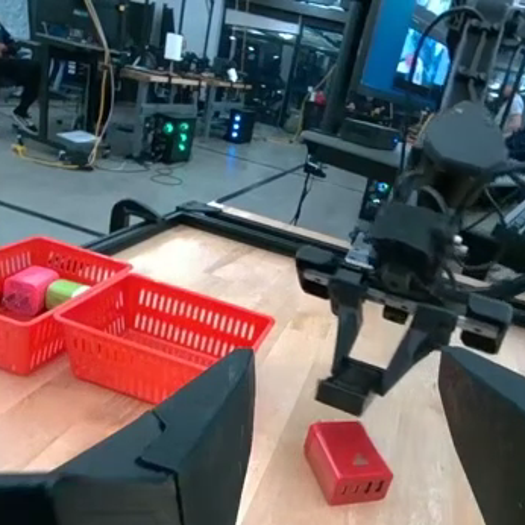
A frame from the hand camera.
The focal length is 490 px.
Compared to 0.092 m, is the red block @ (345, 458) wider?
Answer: No.
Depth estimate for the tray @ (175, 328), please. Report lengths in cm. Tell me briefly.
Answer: The camera is separated from the tray @ (175, 328) by 47.0 cm.
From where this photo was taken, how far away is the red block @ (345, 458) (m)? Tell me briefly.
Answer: The camera sees the red block @ (345, 458) at a depth of 0.345 m.
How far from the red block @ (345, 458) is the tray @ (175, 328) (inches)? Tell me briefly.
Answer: As the crow flies, the tray @ (175, 328) to the red block @ (345, 458) is 8.3 in.
